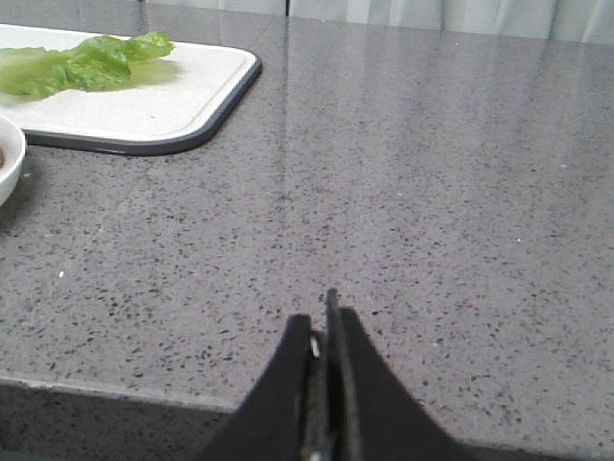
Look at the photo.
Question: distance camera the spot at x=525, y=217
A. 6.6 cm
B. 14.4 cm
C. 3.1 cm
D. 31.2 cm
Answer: D.

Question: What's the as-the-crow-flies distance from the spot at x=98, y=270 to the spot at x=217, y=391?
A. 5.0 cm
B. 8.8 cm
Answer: B.

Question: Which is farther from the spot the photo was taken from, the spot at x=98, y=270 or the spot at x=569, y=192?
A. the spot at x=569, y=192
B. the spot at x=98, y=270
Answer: A.

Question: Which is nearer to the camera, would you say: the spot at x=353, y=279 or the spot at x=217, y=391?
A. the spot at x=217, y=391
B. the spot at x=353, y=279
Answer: A.

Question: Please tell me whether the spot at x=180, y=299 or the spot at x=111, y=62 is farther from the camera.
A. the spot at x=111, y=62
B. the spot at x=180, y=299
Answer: A.

